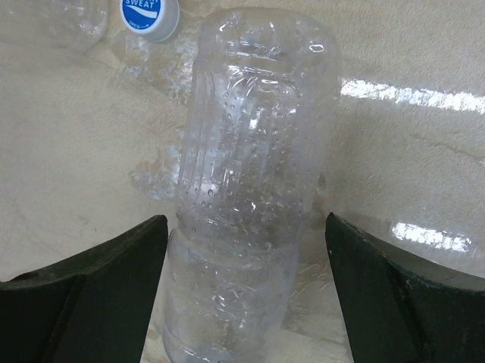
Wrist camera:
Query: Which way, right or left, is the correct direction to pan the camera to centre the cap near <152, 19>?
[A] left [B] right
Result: A
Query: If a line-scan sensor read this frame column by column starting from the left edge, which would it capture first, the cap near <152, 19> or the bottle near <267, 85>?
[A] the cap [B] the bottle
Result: A
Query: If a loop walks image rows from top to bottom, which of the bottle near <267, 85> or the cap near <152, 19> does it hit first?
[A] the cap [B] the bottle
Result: A
